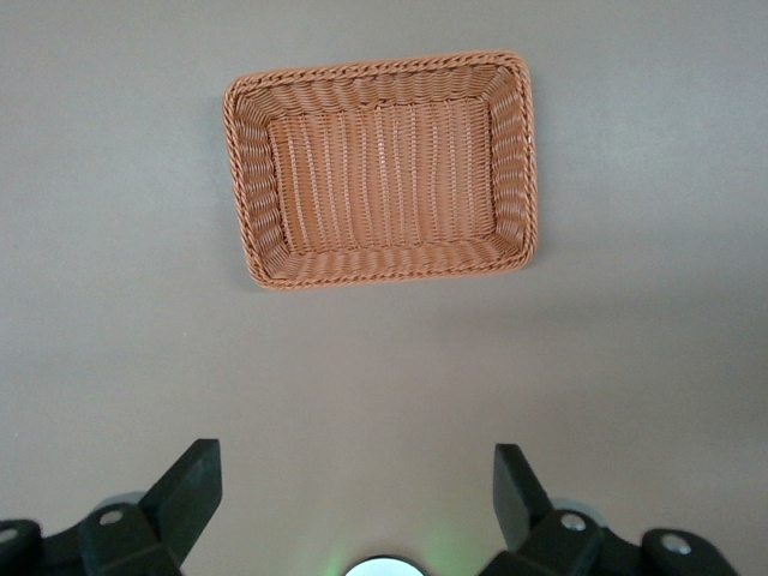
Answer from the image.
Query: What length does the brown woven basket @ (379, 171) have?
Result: 13.6 in.
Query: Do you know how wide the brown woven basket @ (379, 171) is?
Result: Something like 9.7 in.
